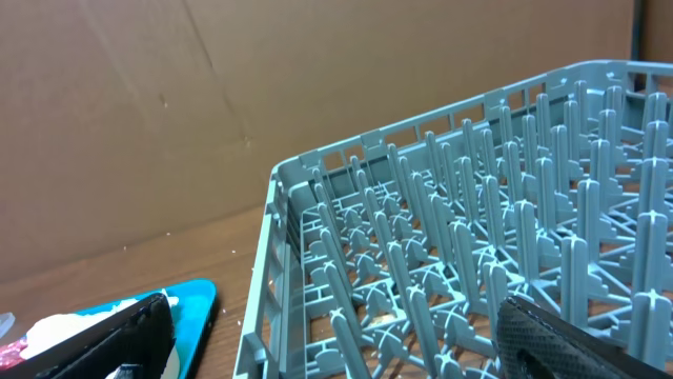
How far away along the pointing direction is the dish rack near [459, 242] from the gripper fingertips? Answer: 6.1 inches.
Check: the dish rack lies to the left of the end effector? Answer yes or no. Answer: No.
